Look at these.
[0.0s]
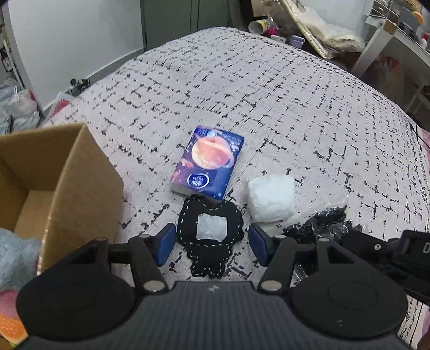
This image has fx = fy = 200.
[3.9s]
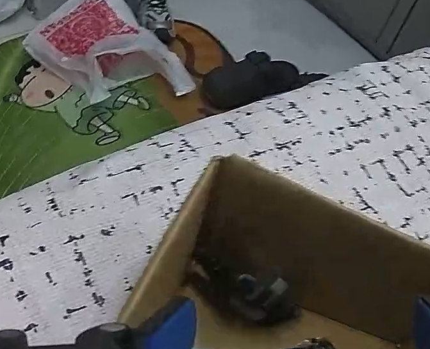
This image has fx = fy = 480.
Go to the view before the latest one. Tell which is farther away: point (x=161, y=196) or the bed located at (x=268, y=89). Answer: The bed located at (x=268, y=89)
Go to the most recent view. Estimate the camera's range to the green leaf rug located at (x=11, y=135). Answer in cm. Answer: 91.3cm
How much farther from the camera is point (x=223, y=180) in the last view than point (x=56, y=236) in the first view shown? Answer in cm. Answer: 16.3cm
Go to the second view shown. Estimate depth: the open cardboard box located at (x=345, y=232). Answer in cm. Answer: 23.1cm
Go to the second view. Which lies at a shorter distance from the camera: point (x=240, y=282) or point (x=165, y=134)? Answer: Point (x=240, y=282)
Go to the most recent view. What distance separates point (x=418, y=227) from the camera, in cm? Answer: 35.2cm
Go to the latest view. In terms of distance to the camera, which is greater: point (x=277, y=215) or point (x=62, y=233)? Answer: Point (x=62, y=233)
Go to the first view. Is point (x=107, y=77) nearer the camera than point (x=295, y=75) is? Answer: Yes
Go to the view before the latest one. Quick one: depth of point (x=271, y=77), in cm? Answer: 32.3cm
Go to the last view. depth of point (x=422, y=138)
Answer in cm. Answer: 42.0cm
